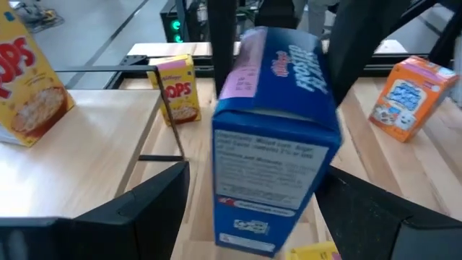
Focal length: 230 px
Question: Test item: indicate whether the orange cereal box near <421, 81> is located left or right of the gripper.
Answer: right

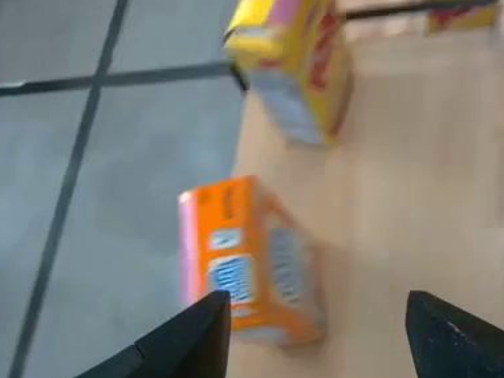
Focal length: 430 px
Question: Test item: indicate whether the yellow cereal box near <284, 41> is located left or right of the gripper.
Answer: left

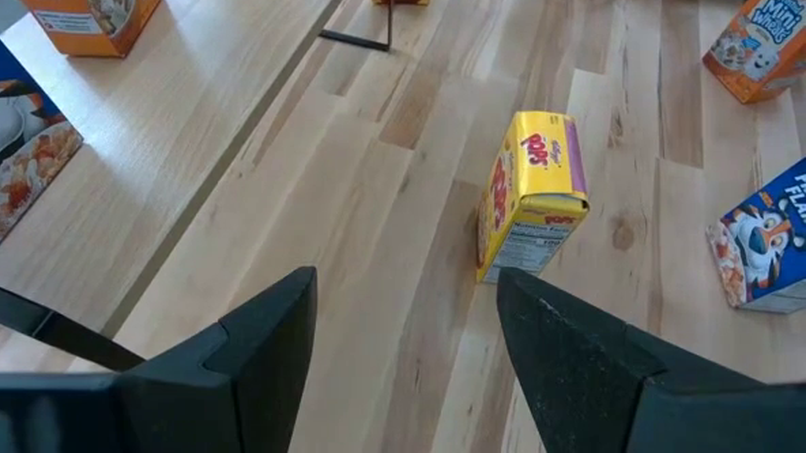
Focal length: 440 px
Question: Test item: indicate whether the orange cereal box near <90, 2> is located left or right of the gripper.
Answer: left

